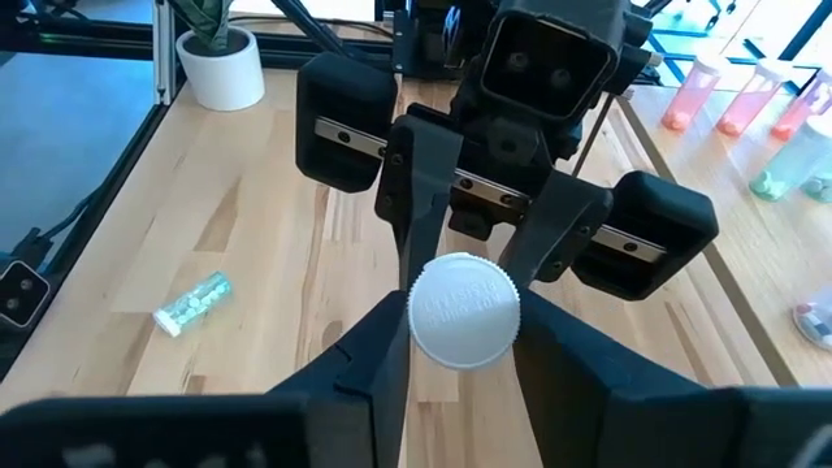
**After a left-right flip of the image, is the pink bottle @ (772, 70) to the right or left of the white cap @ (463, 300)?**
left

**Does a tool sliding straight from the white cap @ (463, 300) to the pink bottle @ (772, 70) move toward the image's right edge?**
yes

